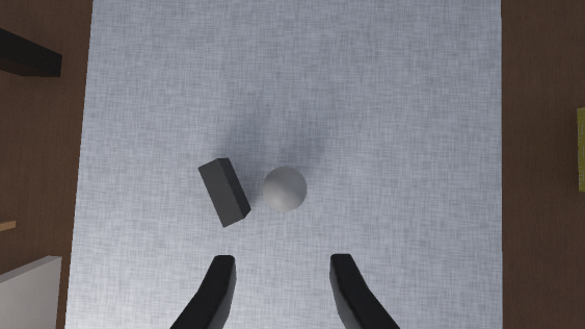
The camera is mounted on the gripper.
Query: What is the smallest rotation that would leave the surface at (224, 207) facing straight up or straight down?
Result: approx. 0 deg
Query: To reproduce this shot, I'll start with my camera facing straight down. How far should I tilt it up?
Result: approx. 2 deg
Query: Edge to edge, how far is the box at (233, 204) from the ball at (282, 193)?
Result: approx. 1.4 inches
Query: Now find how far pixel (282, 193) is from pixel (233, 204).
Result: approx. 2.9 inches
